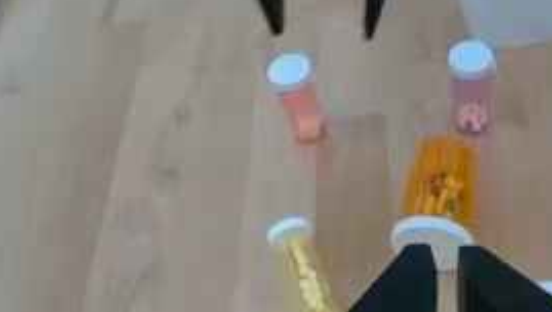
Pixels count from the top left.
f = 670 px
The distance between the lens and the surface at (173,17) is 56 cm.
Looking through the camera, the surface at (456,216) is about 35 cm away.
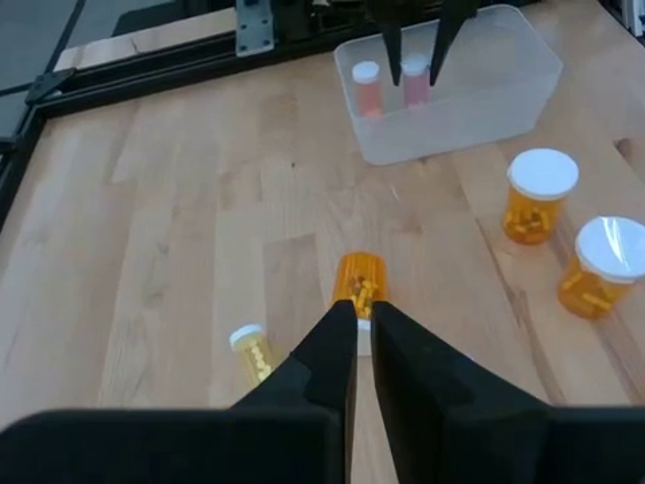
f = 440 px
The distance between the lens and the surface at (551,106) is 43 cm.
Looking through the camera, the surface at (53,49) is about 259 cm away.
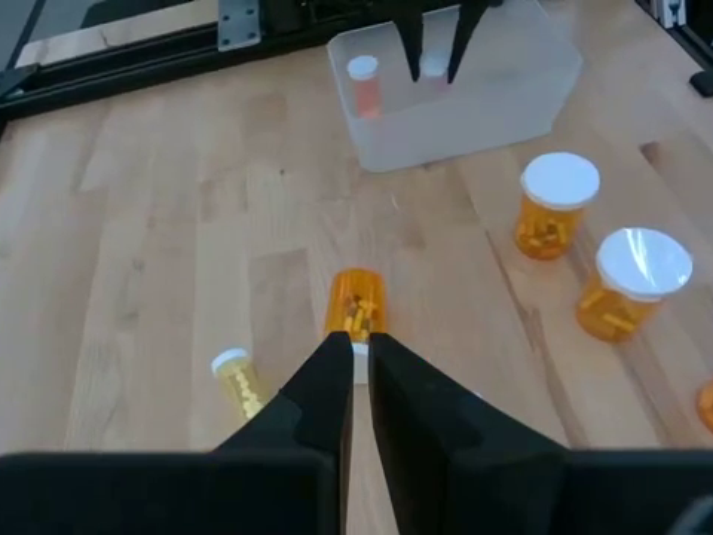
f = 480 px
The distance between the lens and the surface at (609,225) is 37 cm.
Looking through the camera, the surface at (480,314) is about 34 cm away.
